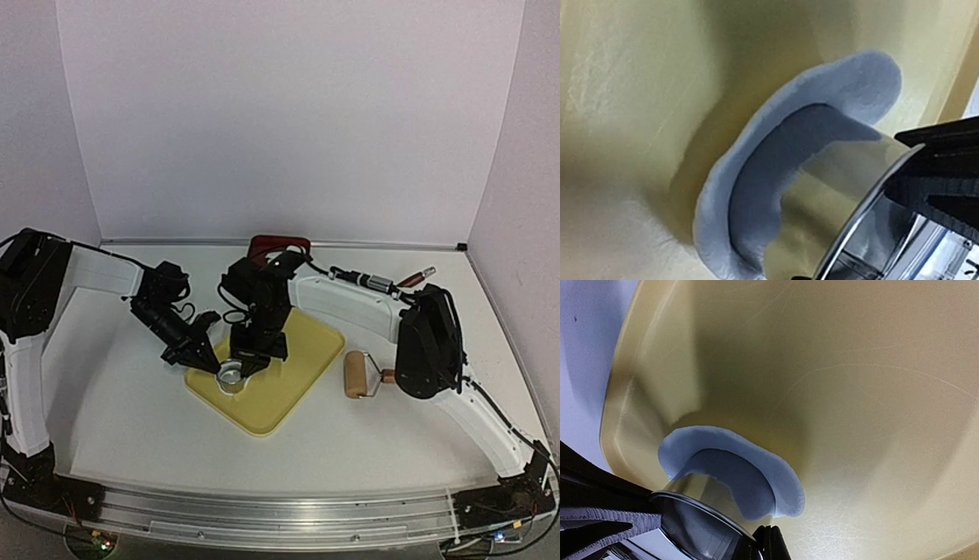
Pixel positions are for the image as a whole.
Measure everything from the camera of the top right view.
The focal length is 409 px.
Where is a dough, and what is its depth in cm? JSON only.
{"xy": [747, 168], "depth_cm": 10.1}
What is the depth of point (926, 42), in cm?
16.0
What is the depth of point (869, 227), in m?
0.120
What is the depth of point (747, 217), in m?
0.101
